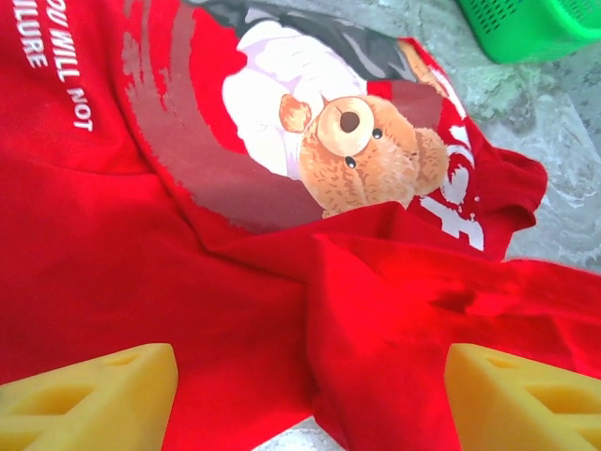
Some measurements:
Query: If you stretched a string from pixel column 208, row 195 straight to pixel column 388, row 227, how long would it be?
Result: 0.109 m.
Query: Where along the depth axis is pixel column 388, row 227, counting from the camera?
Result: 0.225 m.
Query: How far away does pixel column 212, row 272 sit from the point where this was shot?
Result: 0.196 m.
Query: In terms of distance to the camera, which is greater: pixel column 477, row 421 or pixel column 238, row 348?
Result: Pixel column 238, row 348.
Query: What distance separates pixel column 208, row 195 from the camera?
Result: 0.209 m.
